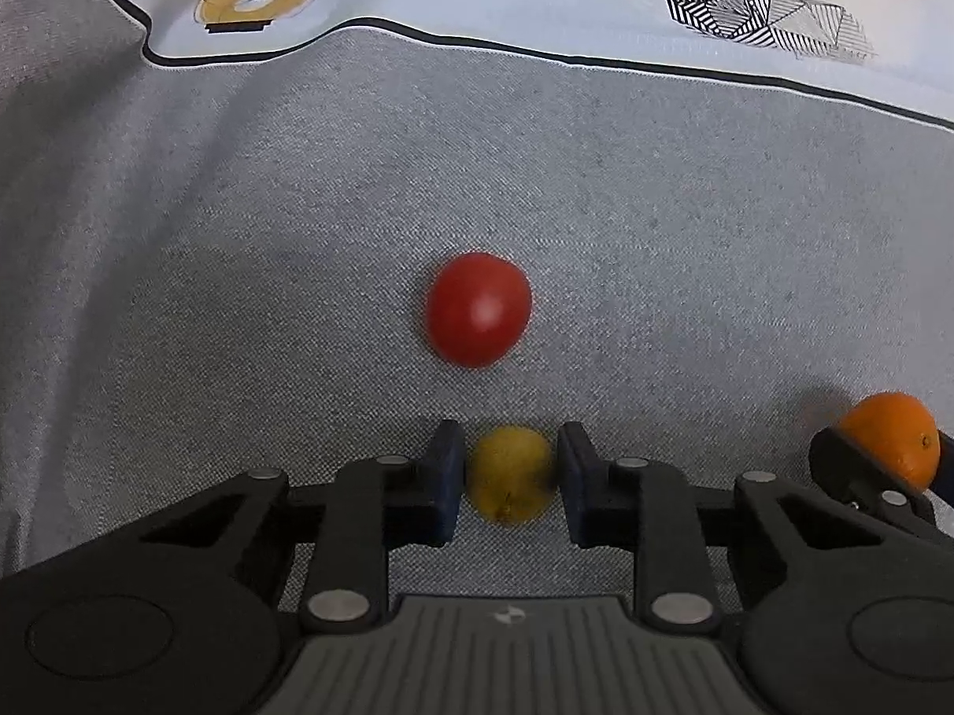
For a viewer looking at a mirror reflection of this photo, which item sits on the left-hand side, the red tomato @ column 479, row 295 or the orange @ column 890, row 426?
the orange

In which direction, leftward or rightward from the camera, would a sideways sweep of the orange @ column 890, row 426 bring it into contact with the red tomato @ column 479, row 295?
leftward

